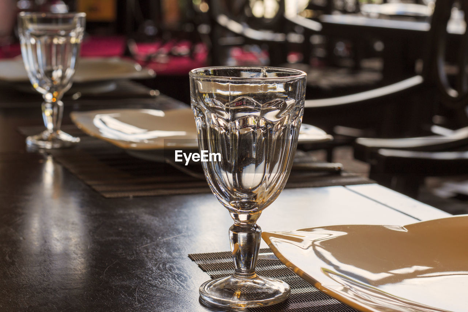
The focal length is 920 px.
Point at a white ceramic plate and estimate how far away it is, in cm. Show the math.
Pixel: (156, 128)
Endpoints: (72, 119), (330, 138)
Size in pixels = √((330 − 72)² + (138 − 119)²) = 259 px
Real size ≈ 29.6 cm
Depth = focal length × real size / size in pixels = 920 × 29.6 / 259 = 105.1 cm
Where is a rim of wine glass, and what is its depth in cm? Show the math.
Pixel: (278, 68)
Endpoints: (188, 72), (306, 73)
Size in pixels = √((306 − 188)² + (73 − 72)²) = 118 px
Real size ≈ 8.3 cm
Depth = focal length × real size / size in pixels = 920 × 8.3 / 118 = 64.7 cm
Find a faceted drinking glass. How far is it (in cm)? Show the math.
Pixel: (247, 162)
Endpoints: (244, 307), (249, 67)
Size in pixels = √((249 − 244)² + (307 − 67)²) = 240 px
Real size ≈ 16.8 cm
Depth = focal length × real size / size in pixels = 920 × 16.8 / 240 = 64.4 cm
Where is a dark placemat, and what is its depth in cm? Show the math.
Pixel: (154, 175)
Endpoints: (22, 130), (370, 181)
Size in pixels = √((370 − 22)² + (181 − 130)²) = 352 px
Real size ≈ 37.0 cm
Depth = focal length × real size / size in pixels = 920 × 37.0 / 352 = 96.7 cm
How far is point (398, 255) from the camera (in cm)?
65.3
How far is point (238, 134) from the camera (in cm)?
64.1
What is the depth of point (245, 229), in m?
0.651
